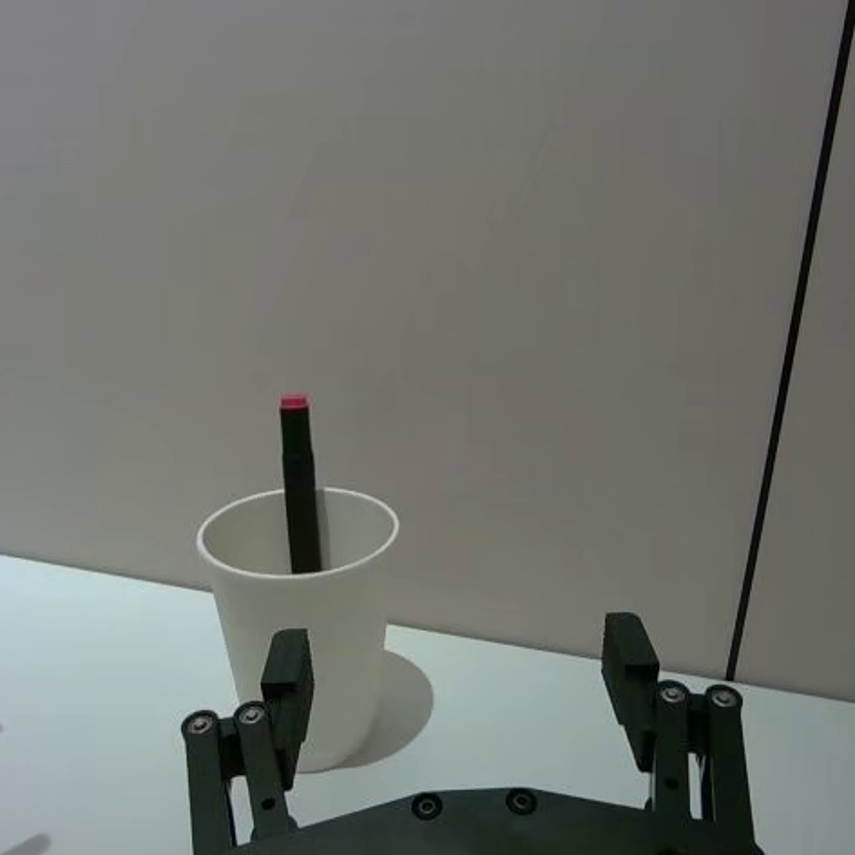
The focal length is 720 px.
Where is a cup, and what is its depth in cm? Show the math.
Position in the image: (334, 602)
Endpoints: (220, 618), (384, 636)
Size in pixels = √((384 - 220)² + (636 - 618)²) = 165 px
True size ≈ 7.2 cm
Depth = focal length × true size / size in pixels = 720 × 7.2 / 165 = 31.4 cm
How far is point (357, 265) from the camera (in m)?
0.372
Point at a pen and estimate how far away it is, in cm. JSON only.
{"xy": [297, 466], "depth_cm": 34.3}
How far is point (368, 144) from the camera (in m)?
0.348
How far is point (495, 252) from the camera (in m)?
0.350
